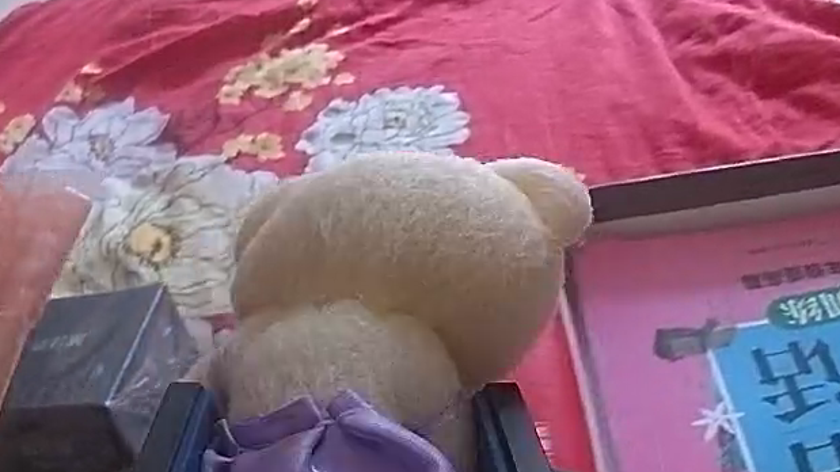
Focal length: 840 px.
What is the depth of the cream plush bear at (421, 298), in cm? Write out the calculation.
Real span ≈ 5.0 cm
Endpoints: (235, 251), (542, 329)
Span in the image = √((542 - 235)² + (329 - 251)²) = 317 px
Depth = focal length · real span / span in the image = 840 · 5.0 / 317 = 13.2 cm
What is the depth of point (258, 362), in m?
0.116
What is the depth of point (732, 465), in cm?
27.2
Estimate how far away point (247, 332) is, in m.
0.125
